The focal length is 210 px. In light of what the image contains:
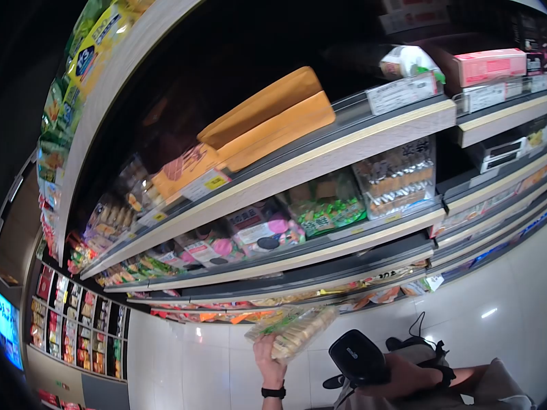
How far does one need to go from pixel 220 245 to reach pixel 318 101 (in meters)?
0.422

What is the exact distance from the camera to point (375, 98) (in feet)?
0.663

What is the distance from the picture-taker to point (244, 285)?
854mm

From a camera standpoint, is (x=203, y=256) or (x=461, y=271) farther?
(x=461, y=271)

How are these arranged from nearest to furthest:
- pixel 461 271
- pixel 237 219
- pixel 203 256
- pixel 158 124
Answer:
pixel 158 124 → pixel 237 219 → pixel 203 256 → pixel 461 271

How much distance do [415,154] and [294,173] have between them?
0.698 feet

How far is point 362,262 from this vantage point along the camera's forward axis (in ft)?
2.188

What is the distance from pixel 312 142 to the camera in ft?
0.873

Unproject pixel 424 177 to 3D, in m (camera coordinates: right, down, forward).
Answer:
(0.284, -0.052, 0.319)

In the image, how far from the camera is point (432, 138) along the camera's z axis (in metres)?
0.260

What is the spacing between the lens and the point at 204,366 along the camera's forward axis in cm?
163.2

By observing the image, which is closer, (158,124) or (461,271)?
(158,124)

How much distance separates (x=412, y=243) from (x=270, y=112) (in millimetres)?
630

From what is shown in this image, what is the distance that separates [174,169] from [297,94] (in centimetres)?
25.2

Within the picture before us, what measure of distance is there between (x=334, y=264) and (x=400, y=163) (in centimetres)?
50.0

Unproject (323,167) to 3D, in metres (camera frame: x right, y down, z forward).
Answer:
(0.063, -0.048, 0.260)

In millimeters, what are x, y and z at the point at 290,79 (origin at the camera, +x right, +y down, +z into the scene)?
(17, -146, 213)

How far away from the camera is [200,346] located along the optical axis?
1765 millimetres

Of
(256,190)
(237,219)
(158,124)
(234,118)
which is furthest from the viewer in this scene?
(237,219)

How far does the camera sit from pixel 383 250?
2.070 feet

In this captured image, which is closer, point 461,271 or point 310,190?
point 310,190

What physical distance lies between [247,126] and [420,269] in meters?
0.964

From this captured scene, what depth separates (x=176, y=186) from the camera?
1.181 feet
